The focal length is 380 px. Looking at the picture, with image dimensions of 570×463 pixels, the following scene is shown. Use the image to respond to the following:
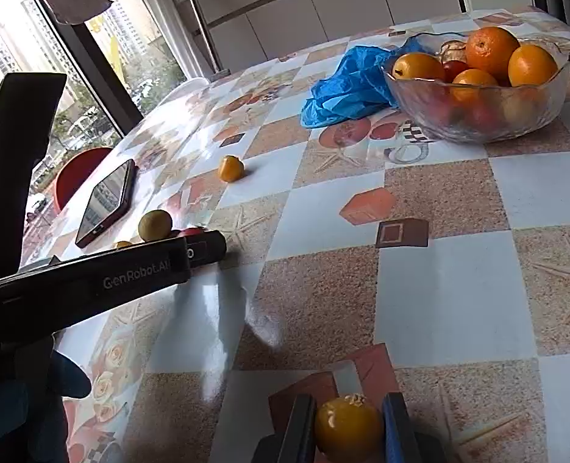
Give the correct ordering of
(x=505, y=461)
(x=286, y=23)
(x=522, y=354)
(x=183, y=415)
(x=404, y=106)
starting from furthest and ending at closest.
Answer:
(x=286, y=23), (x=404, y=106), (x=183, y=415), (x=522, y=354), (x=505, y=461)

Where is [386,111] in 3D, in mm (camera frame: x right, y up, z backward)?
(77, 100, -286)

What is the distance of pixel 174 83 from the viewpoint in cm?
175.3

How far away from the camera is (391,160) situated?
0.748 feet

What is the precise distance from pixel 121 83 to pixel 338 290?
59.10 inches

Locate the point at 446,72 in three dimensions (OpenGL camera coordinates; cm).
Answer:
(10.3, 11.5, -22.5)

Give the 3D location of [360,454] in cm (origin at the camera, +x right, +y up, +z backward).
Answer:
(2.1, -6.4, -9.3)

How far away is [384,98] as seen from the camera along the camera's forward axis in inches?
11.30

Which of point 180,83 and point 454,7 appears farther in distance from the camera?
point 180,83

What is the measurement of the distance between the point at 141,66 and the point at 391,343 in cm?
190.3

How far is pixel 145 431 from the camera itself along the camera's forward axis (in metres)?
0.15

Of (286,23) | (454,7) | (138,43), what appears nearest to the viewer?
(454,7)

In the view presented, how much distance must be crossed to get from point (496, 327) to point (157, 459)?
155 mm

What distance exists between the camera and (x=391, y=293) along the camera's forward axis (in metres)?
0.15

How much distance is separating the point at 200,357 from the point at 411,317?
0.336 feet

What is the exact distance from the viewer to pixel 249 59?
159.1cm

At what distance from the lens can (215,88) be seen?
621mm

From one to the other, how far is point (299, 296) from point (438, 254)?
0.07m

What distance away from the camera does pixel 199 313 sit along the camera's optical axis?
0.650 ft

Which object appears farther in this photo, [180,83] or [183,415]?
[180,83]

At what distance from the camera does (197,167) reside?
35.9cm

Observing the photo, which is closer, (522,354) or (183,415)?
(522,354)

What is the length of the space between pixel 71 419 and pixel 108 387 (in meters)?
0.04
